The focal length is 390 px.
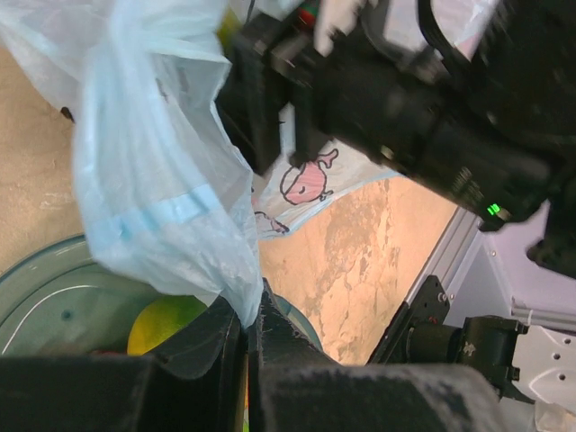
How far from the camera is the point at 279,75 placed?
0.179m

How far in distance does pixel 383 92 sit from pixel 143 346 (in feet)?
0.653

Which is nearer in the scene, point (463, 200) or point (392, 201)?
point (463, 200)

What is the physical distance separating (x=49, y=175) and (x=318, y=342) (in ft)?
0.973

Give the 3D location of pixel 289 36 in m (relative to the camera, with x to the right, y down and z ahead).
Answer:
(0.000, -0.079, 0.170)

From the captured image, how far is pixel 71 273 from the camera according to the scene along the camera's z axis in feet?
0.844

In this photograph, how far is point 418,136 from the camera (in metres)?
0.177

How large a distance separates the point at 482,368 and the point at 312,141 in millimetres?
345

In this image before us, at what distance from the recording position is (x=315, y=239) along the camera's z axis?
0.422 m

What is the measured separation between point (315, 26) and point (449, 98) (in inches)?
2.63

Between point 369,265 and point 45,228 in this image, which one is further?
point 369,265

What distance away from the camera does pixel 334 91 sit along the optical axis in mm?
186

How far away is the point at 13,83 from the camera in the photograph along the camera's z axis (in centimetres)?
24.1

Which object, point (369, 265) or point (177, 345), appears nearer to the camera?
point (177, 345)

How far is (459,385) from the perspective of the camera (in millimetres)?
33

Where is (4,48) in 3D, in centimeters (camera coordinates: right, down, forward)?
(-18.2, -10.8, 23.9)

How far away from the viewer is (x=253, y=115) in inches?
7.56

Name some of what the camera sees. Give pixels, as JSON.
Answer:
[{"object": "plastic bag", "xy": [154, 180]}]
